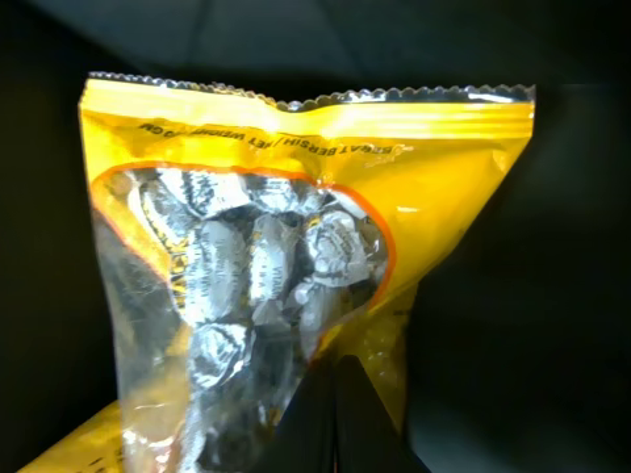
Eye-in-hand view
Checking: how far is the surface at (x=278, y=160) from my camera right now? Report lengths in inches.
3.5 inches
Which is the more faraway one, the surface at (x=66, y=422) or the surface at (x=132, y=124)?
The surface at (x=66, y=422)
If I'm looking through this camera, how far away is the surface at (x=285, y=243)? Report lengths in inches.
3.5 inches
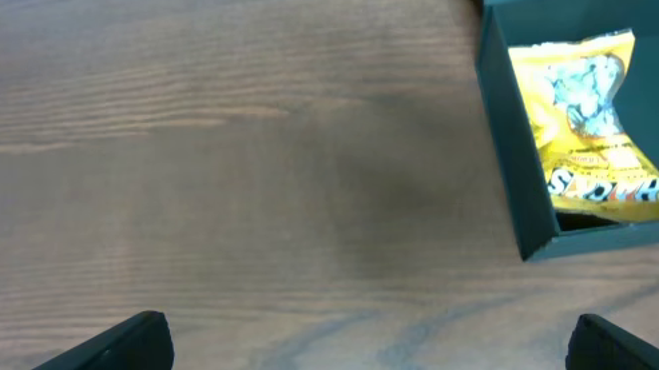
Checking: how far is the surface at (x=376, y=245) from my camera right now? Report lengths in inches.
13.6 inches
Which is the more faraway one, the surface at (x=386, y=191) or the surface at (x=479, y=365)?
The surface at (x=386, y=191)
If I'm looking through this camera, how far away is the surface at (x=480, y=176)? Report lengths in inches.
13.6 inches
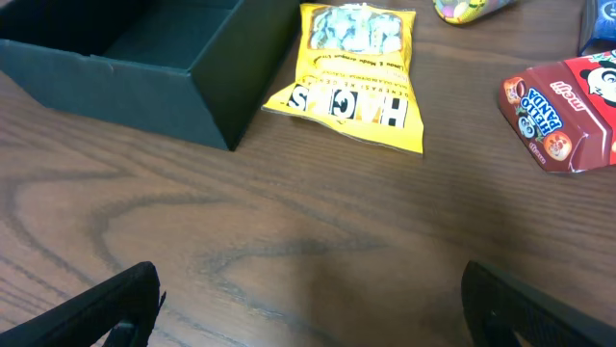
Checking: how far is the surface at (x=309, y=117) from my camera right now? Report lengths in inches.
9.0 inches
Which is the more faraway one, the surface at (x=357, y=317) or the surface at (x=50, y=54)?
The surface at (x=50, y=54)
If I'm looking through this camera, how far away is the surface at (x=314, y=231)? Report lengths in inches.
7.9 inches
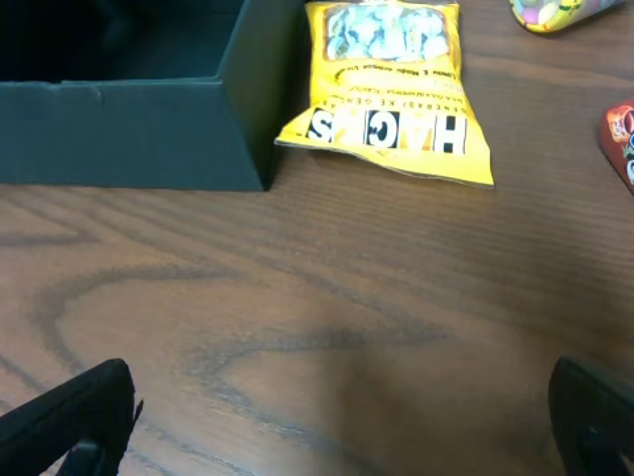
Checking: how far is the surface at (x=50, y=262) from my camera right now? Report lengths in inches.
9.5 inches
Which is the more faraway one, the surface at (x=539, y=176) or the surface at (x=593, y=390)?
The surface at (x=539, y=176)
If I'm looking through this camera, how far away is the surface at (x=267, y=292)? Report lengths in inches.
8.4 inches
